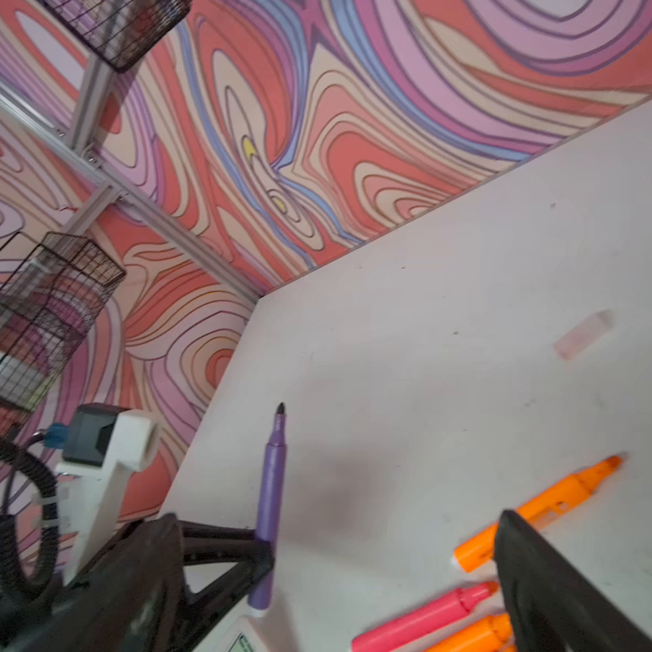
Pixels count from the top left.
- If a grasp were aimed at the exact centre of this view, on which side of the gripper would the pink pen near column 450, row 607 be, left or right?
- Right.
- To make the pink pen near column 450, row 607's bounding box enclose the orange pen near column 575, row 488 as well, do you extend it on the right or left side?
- Right.
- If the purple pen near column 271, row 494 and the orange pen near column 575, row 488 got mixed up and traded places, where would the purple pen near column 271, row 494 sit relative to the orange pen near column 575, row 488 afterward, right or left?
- Right.
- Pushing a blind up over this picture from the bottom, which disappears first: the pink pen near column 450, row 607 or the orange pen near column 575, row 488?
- The pink pen.
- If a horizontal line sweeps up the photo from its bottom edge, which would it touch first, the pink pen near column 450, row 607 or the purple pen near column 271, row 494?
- The pink pen.
